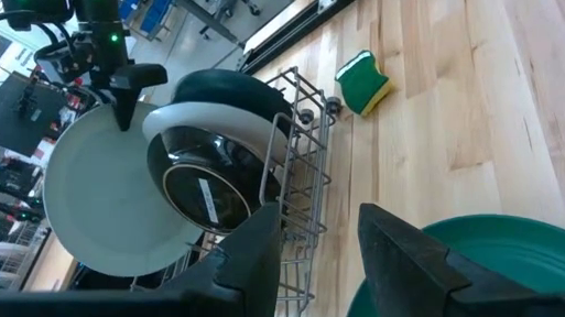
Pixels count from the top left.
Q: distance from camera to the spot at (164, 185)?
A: 19.8 inches from the camera.
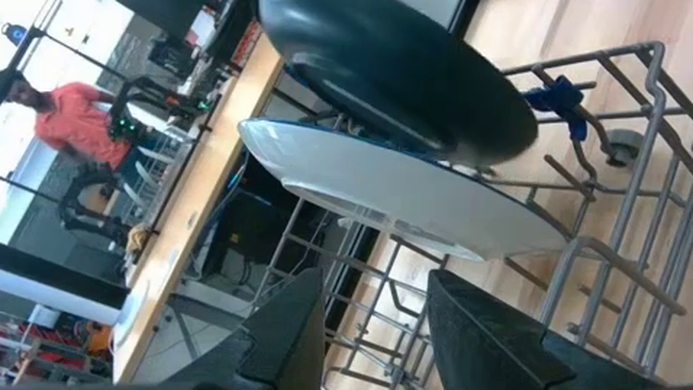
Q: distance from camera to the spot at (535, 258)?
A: 13.4 inches from the camera.
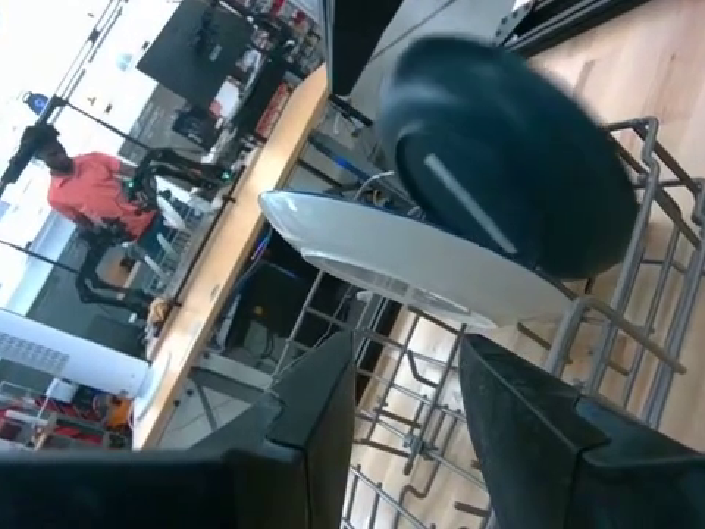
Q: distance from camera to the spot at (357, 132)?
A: 134.9 inches from the camera.
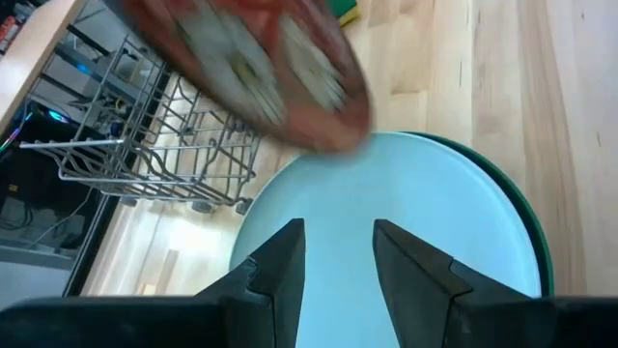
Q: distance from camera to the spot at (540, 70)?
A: 12.2 inches from the camera.
